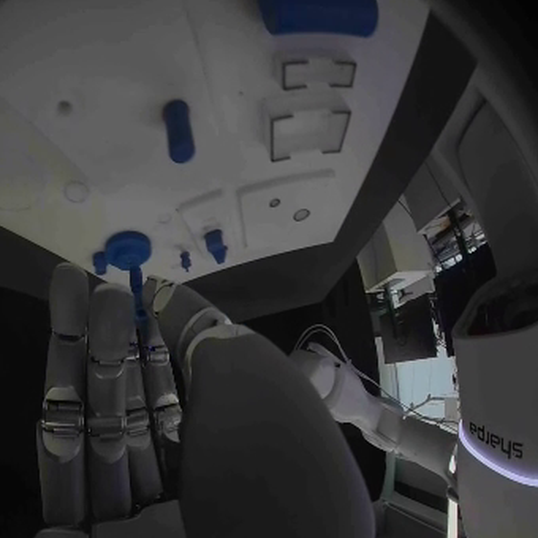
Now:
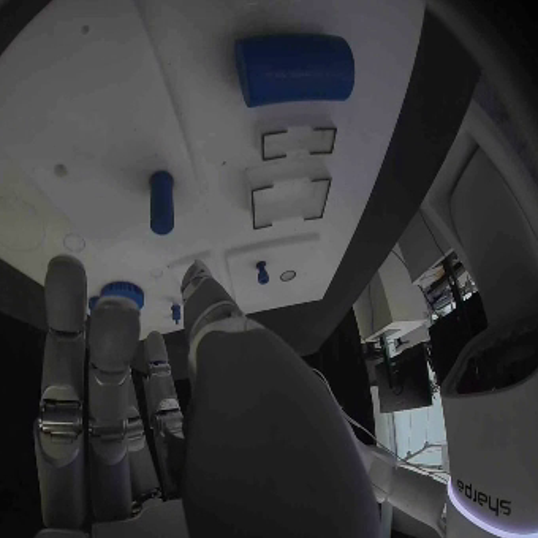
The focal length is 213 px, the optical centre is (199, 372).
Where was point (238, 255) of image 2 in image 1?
[251, 193]
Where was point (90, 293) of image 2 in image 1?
[95, 248]
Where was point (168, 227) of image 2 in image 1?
[187, 154]
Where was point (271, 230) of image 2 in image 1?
[287, 164]
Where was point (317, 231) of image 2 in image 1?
[332, 168]
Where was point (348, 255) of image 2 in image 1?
[361, 195]
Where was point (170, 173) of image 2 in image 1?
[185, 102]
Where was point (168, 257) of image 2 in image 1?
[177, 199]
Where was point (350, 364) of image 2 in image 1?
[355, 314]
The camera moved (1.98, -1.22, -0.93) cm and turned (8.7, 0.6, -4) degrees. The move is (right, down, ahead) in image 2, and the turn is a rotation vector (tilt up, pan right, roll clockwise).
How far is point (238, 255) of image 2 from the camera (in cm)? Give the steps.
Match in image 1: (251, 193)
Lens distortion: too large to triangulate
Depth by eye: about 22.5 cm
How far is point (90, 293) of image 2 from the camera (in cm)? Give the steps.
Match in image 1: (95, 248)
Lens distortion: too large to triangulate
Depth by eye: about 25.3 cm
